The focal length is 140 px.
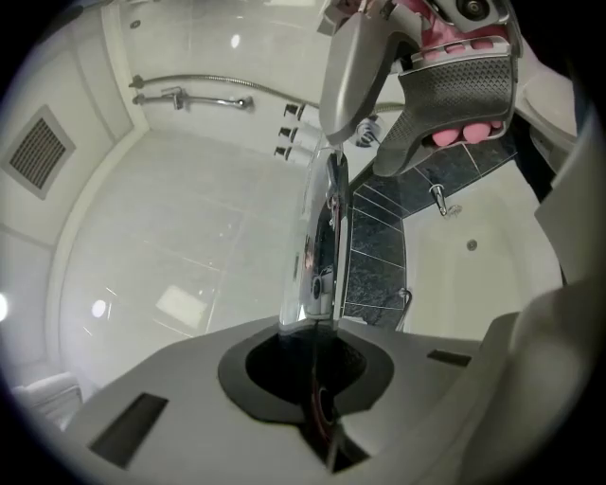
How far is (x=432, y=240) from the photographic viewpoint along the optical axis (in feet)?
2.080

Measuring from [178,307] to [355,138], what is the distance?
864 millimetres

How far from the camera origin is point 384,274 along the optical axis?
25.76 inches

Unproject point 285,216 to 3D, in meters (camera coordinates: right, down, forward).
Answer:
(-0.059, -0.096, 0.569)

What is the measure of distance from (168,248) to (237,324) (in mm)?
353

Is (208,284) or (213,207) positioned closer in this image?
(208,284)

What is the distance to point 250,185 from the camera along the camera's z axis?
1.843 ft

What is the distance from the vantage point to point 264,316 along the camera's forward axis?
17.28 inches

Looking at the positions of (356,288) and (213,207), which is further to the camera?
(356,288)

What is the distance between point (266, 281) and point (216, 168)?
20.68 inches

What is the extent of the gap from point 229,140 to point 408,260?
1176mm

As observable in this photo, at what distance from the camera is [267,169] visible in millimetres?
612

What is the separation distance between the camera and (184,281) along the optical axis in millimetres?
387

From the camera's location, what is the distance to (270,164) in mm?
626

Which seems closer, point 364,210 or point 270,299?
point 270,299

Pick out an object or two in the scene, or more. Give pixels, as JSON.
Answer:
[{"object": "chrome handle", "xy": [318, 256]}]

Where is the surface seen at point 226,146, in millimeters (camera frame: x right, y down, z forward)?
(-359, -460, 584)

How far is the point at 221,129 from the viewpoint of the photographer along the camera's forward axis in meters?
0.518
